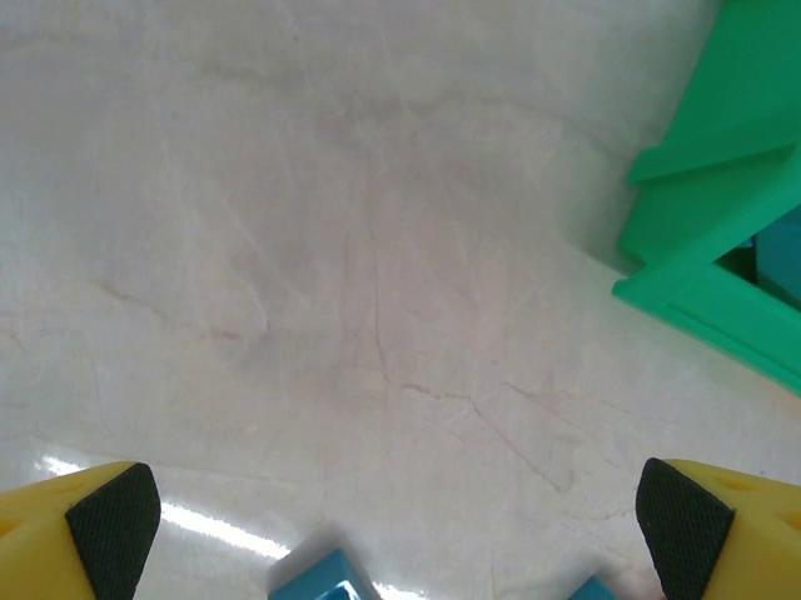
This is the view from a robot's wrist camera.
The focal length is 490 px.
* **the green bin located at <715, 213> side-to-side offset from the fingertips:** Right 99 millimeters.
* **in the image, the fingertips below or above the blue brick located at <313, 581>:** Above.
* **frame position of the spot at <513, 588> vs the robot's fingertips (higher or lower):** Lower.
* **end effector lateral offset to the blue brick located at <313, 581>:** Left 29 millimeters.
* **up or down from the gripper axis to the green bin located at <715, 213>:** Up.
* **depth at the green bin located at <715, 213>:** 151 millimeters.
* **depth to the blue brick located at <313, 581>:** 174 millimeters.
